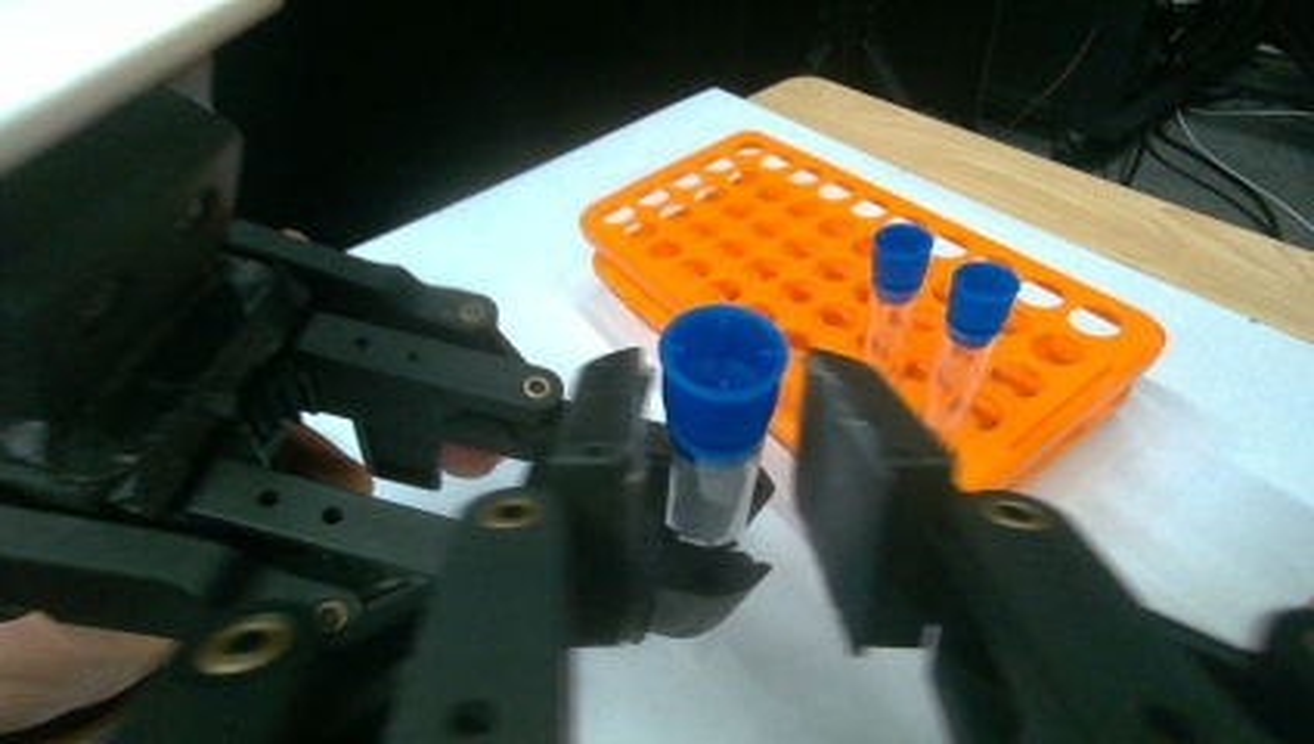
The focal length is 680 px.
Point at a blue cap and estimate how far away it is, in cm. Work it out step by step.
Pixel: (987, 286)
Opposite edges: (983, 261), (983, 345)
Span in pixels = 345 - 261 = 84 px
True span: about 2.2 cm
Depth = focal length * true span / span in pixels = 680 * 2.2 / 84 = 17.8 cm
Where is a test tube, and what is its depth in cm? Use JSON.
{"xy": [723, 348], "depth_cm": 7.7}
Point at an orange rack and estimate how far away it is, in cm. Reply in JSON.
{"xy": [745, 224], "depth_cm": 32.7}
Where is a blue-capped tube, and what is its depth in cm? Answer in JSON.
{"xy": [900, 243], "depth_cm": 18.6}
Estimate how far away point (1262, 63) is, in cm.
160.1
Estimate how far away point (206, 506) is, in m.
0.098
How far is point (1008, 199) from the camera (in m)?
0.420
